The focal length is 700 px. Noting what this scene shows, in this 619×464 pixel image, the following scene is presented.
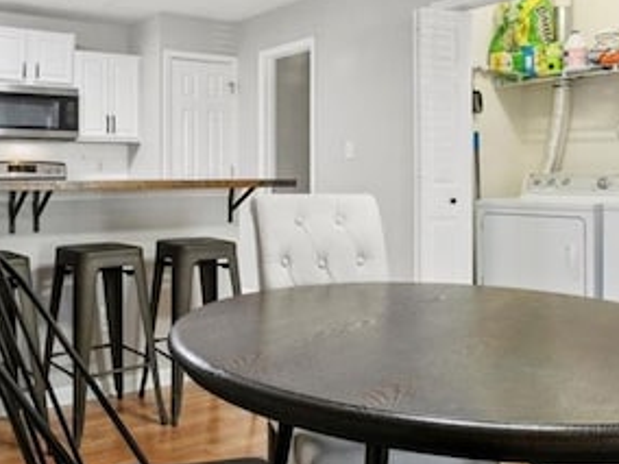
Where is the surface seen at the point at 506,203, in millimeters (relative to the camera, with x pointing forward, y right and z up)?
(4532, 1179, 188)

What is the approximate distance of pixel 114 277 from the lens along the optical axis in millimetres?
2931

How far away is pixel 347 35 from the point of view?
4928 mm

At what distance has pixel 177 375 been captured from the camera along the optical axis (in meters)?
2.89

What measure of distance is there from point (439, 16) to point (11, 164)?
300 centimetres

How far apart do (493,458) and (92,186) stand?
6.58 feet

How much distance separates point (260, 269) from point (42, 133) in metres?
3.68

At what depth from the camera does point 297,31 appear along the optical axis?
538 cm

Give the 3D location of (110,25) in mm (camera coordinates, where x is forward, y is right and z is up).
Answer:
(5887, -1754, 1822)

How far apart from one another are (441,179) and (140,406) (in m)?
2.12

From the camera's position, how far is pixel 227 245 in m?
3.17

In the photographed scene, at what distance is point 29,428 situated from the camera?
3.62 ft

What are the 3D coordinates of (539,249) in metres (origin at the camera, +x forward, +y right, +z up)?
(4.34, 1.30, -0.09)

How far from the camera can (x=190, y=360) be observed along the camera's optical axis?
1158 mm

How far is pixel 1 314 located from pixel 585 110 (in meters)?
4.50

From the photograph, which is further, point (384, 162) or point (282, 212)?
point (384, 162)

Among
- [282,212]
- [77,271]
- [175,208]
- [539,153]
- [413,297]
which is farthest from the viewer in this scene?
[539,153]

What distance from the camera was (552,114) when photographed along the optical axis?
198 inches

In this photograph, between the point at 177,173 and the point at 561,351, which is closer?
the point at 561,351

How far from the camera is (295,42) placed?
5395 millimetres

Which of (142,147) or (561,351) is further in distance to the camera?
(142,147)

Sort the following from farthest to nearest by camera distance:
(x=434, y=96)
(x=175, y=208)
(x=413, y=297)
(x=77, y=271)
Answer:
(x=434, y=96) > (x=175, y=208) > (x=77, y=271) > (x=413, y=297)

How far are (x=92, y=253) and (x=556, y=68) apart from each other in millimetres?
3319
